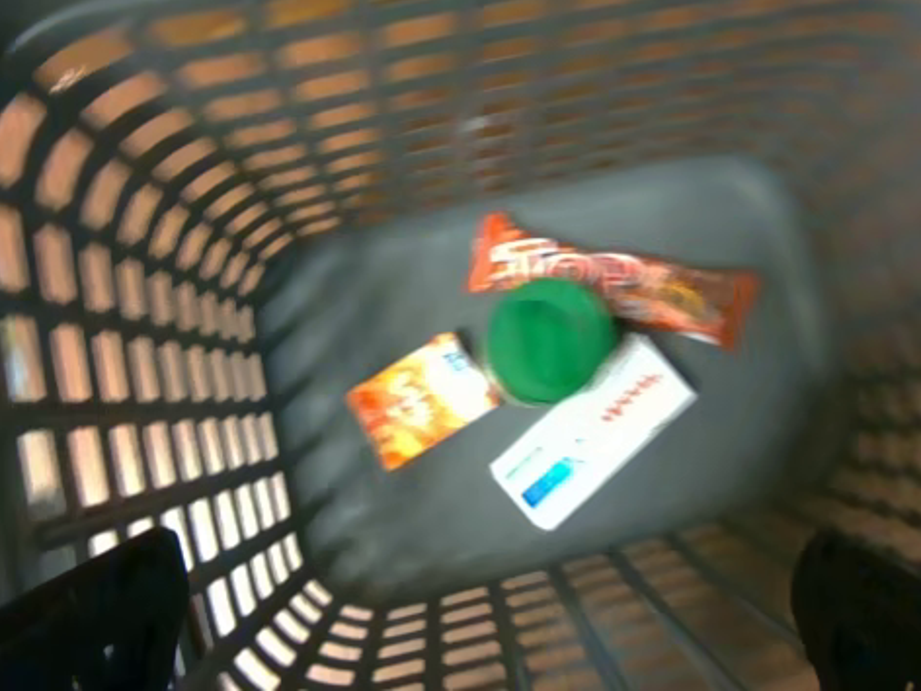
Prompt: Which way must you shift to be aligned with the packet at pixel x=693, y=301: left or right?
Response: Pretty sure it's right.

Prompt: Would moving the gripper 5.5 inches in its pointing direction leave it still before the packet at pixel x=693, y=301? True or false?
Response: True

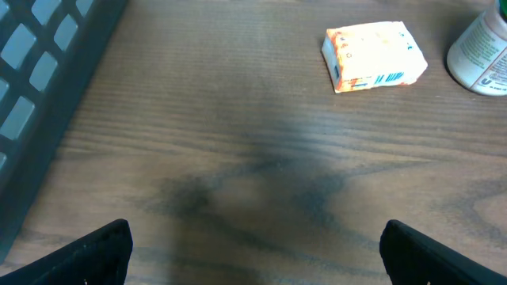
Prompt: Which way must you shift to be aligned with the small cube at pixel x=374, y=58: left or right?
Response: Pretty sure it's right.

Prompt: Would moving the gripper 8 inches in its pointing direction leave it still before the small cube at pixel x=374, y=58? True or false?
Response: False

